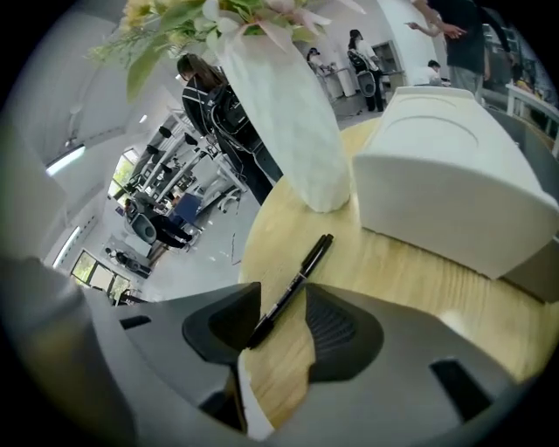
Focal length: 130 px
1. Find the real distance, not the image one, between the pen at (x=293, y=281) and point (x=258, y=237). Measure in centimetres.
I'd say 10.0 centimetres.
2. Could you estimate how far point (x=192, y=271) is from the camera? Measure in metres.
About 1.645 metres.
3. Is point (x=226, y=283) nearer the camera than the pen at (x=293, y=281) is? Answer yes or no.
no
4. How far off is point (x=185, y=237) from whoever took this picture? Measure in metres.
Approximately 2.006 metres.
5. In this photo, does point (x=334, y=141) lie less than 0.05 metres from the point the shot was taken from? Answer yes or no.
no
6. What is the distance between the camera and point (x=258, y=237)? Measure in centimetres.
Point (x=258, y=237) sits about 20.3 centimetres away.
